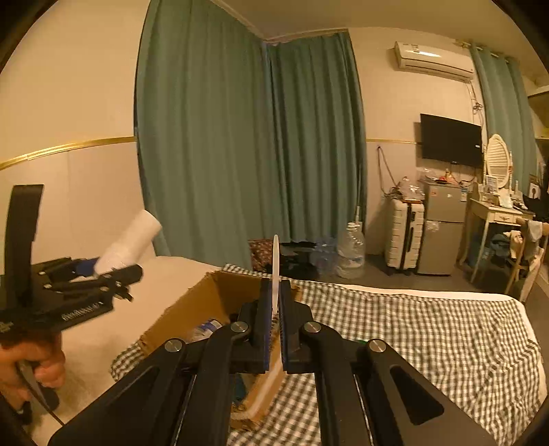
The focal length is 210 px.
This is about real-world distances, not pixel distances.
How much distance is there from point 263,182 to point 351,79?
54.88 inches

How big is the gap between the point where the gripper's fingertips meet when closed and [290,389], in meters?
0.331

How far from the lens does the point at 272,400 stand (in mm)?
298

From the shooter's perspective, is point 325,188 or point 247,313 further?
point 325,188

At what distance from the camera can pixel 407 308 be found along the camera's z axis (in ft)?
1.486

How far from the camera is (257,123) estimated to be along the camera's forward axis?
176.6 centimetres

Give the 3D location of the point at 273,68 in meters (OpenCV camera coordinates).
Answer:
(-0.006, -1.773, 1.815)

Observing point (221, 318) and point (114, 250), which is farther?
point (221, 318)

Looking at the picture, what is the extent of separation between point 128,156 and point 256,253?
1360 millimetres

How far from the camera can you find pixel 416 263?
1534mm

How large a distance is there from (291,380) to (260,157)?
6.070 ft

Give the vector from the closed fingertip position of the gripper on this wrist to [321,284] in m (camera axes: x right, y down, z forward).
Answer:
(0.134, 0.120, 0.460)

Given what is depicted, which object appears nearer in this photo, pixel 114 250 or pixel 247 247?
pixel 114 250

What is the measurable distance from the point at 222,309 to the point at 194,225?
0.793 metres

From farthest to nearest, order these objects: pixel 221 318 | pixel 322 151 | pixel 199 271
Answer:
pixel 322 151
pixel 199 271
pixel 221 318

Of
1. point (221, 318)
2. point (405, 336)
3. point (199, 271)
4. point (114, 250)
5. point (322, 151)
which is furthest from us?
point (322, 151)

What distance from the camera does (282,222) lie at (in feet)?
7.618

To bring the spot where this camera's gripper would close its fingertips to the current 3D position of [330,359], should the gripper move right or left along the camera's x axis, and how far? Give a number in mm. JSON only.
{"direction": "right", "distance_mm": 17}

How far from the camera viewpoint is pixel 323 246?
5.872 feet

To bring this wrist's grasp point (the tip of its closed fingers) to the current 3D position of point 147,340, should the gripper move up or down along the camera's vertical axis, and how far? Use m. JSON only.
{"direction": "down", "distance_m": 0.161}

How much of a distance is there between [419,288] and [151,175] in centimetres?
197.2

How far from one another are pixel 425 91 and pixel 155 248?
2.488 meters

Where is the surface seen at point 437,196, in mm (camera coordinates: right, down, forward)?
(1288, -268, 1293)

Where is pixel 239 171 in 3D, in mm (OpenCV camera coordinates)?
(-274, -459, 1591)

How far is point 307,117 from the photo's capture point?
193.2cm

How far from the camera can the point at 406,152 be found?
1.598 metres

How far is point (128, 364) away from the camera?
0.335 metres
